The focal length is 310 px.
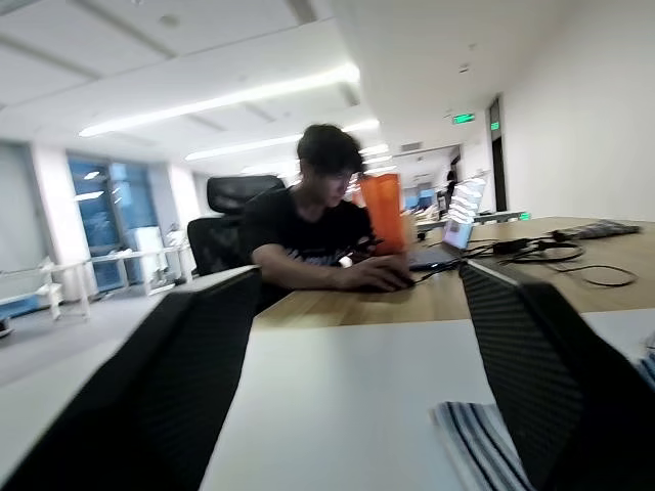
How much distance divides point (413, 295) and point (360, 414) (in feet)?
1.158

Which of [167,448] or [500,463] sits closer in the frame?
[167,448]

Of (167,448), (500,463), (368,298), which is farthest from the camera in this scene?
(368,298)

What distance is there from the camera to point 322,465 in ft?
0.706

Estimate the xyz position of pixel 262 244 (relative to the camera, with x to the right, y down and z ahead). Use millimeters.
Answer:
(-205, -44, 804)

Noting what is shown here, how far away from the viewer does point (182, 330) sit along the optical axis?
0.202ft

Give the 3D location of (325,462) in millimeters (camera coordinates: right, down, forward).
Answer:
(-11, 141, 217)

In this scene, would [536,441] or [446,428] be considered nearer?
[536,441]

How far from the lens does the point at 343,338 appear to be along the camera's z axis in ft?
1.396

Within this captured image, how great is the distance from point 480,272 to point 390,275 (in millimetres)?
540

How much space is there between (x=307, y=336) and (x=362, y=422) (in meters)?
0.205

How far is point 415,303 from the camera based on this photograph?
53.8 centimetres

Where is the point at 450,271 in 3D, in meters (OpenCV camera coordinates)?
(0.258, 0.023, 0.730)

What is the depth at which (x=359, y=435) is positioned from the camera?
0.239m

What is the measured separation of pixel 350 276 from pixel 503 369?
0.561 meters

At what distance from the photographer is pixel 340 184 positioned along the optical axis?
0.822 meters

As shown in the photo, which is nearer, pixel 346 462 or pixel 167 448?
pixel 167 448

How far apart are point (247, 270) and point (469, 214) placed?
84.1 centimetres

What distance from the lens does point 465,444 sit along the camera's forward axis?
0.711ft

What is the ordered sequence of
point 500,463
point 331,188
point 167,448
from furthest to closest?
point 331,188 > point 500,463 > point 167,448

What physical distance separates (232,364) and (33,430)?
394mm

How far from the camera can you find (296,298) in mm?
654

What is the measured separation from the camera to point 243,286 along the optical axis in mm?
87
